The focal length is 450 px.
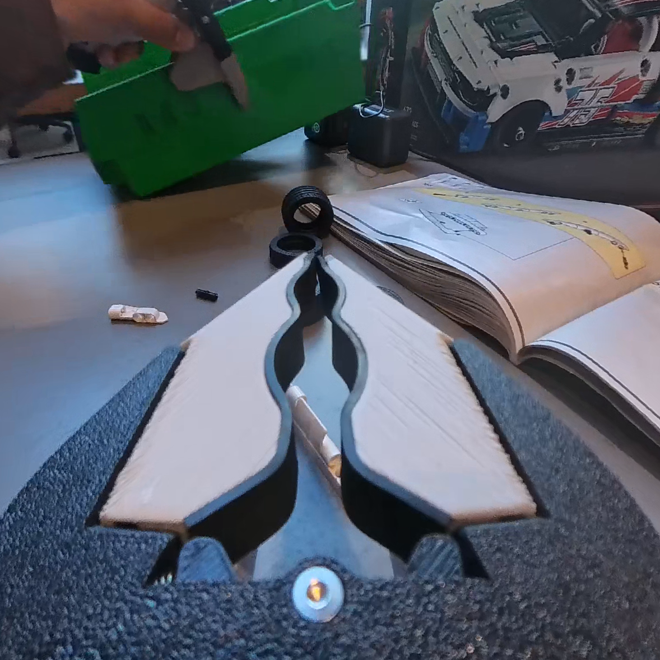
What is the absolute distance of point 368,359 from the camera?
9.4 centimetres

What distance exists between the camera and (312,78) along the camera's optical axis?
0.433 metres

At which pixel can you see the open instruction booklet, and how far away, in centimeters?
(512, 269), 29.4 centimeters

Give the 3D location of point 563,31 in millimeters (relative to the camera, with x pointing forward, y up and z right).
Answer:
(390, 266, 207)

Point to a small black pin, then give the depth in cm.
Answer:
(206, 294), 31.9 cm

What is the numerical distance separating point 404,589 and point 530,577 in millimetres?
18

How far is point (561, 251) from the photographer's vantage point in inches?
12.31

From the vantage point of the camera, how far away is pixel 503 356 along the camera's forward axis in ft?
0.934

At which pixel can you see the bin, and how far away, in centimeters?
[279,70], 41.3 centimeters

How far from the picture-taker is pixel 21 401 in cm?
24.3

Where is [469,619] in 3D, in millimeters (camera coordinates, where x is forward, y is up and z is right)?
(52, -32, 15)

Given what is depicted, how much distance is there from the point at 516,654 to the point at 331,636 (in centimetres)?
1.9

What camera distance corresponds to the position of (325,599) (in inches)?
2.23

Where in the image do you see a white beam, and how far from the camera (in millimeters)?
[311,431], 218 millimeters

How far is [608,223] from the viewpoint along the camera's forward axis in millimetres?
348

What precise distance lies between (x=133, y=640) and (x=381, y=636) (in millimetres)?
26

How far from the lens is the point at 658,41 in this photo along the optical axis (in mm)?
337
